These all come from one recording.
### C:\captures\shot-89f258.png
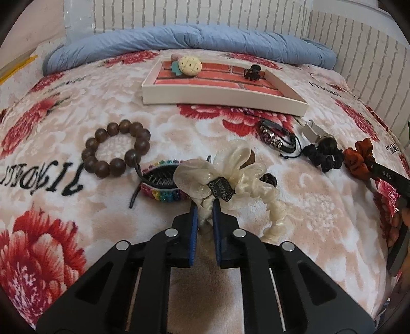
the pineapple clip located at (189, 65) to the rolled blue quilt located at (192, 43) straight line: 0.505 metres.
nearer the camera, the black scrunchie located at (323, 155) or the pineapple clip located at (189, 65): The black scrunchie.
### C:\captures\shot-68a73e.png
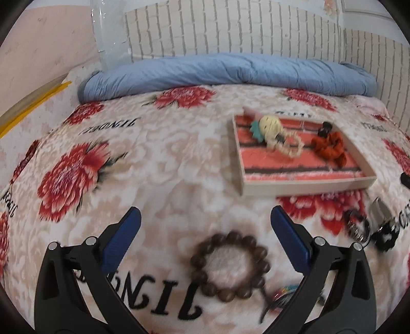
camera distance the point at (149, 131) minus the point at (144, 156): 0.078 metres.
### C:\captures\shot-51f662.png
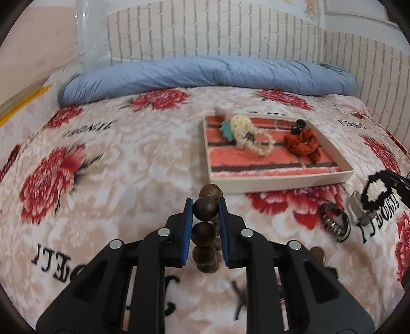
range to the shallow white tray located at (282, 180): 0.226 metres.
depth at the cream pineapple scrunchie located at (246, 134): 0.322 metres.
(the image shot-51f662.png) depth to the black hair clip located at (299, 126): 0.365 metres.
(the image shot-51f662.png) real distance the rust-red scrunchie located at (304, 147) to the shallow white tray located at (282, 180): 0.139 metres.
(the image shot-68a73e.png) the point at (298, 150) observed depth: 0.289 metres.
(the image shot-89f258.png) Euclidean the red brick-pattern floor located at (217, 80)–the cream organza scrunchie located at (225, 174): 0.312 metres.
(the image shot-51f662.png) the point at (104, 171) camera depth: 0.276 metres.
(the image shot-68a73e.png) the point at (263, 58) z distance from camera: 0.705 metres.
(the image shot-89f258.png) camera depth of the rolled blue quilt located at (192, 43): 0.651 metres.
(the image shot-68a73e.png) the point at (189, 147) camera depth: 0.333 metres.
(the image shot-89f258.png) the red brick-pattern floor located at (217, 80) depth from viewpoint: 0.348 metres.
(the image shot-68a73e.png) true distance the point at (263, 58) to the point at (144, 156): 0.835 metres.
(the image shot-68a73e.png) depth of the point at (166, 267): 0.160 metres.
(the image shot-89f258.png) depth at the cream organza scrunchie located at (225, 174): 0.117 metres.
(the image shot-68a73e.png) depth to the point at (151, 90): 0.704 metres.
